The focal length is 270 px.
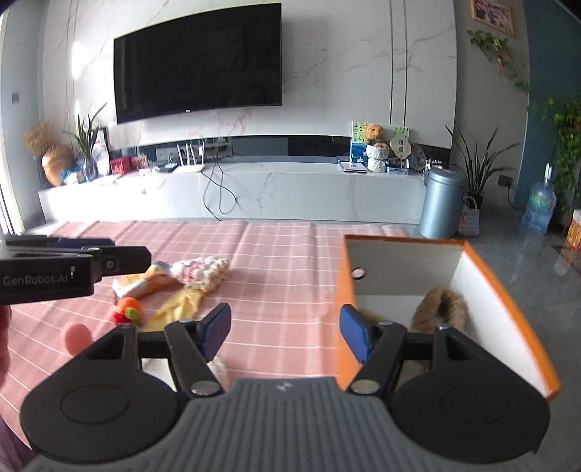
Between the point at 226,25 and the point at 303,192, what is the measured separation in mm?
1180

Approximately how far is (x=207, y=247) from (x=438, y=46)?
188.8cm

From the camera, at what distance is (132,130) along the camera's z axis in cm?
167.4

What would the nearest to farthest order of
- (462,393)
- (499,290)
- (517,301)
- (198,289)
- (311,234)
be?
(462,393) < (499,290) < (198,289) < (311,234) < (517,301)

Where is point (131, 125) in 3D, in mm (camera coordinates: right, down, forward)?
(-1159, -892, 1650)

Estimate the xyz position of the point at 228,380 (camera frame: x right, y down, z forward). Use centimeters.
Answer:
(-7.3, 16.9, 30.5)

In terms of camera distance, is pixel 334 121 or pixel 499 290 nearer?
pixel 499 290

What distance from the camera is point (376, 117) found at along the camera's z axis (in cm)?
154.8

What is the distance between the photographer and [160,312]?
39.9 cm

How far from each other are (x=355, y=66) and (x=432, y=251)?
4.995 ft

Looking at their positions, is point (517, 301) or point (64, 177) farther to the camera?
point (64, 177)

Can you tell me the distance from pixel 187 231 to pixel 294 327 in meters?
0.41

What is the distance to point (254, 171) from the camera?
1.56 meters

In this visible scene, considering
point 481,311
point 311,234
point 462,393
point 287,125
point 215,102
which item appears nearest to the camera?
point 462,393

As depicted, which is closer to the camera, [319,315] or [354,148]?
[319,315]

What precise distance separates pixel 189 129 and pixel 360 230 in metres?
1.53

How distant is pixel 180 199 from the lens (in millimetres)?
1645

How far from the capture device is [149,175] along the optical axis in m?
1.62

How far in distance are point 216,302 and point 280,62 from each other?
1463 millimetres

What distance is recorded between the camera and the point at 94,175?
1.68 m

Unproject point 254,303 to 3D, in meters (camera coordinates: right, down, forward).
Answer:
(-0.053, 0.095, 0.434)

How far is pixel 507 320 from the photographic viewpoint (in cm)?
24.6

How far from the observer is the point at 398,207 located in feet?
5.20
